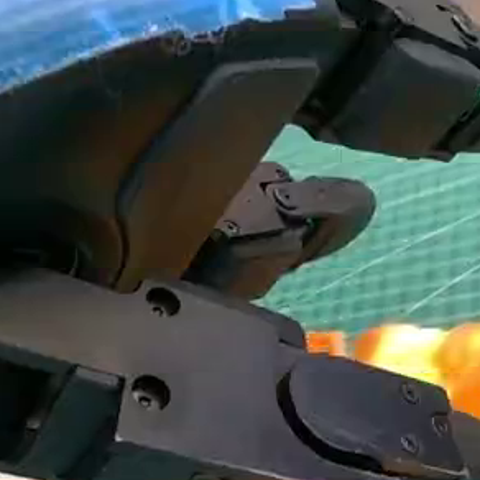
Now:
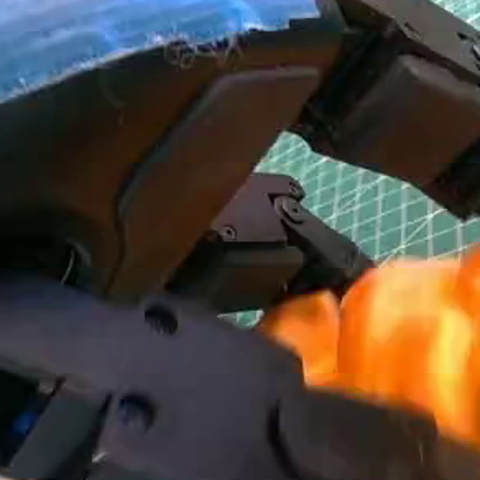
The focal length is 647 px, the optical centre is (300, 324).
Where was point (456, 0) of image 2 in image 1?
hidden
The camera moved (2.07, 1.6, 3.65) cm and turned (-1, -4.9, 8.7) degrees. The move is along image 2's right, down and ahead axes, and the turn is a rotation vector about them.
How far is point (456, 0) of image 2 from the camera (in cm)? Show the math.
Match in image 1: hidden, so can't triangulate
Depth by eye: about 26.9 cm
